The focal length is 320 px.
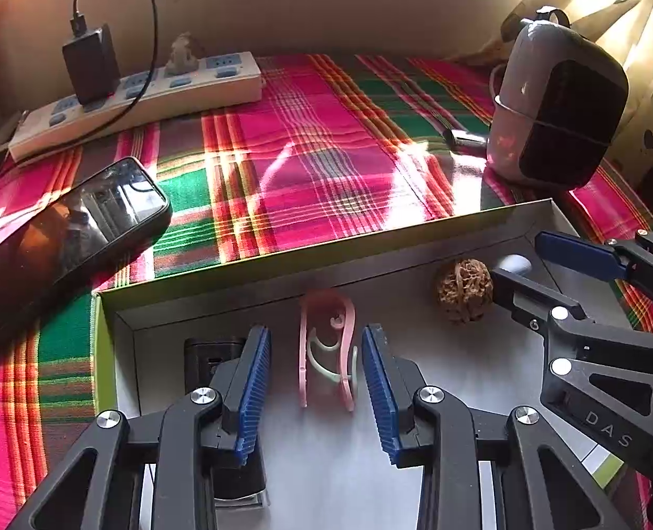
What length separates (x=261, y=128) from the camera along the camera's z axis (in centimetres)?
22.5

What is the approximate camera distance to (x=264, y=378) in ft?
0.346

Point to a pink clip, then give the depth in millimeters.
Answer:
(343, 349), 118 millimeters

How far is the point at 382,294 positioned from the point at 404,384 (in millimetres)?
68

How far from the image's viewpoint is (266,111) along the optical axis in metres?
0.243

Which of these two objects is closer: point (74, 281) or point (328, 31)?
point (74, 281)

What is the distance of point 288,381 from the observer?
0.126 metres

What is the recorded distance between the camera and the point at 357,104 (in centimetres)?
26.5

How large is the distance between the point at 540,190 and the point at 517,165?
0.152 feet

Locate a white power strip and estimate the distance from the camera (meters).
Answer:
(142, 105), 0.213 meters

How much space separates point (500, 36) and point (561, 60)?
0.309 m

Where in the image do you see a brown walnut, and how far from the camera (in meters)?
(465,291), 0.131 meters

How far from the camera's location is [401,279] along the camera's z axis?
6.20 inches

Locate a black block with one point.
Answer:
(210, 357)

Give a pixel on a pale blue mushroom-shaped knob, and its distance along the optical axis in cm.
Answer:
(515, 263), 14.3 cm

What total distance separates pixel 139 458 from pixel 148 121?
10.12 inches

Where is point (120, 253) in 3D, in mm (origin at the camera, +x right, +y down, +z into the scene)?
(-111, -5, 150)

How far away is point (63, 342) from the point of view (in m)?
0.120

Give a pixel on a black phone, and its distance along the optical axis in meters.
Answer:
(63, 241), 0.141 meters

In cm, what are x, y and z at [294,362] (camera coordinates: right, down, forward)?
(-1.3, 4.1, 13.1)

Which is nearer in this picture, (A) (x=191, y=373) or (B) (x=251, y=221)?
(A) (x=191, y=373)

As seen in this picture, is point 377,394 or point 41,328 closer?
point 377,394

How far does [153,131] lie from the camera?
0.219m
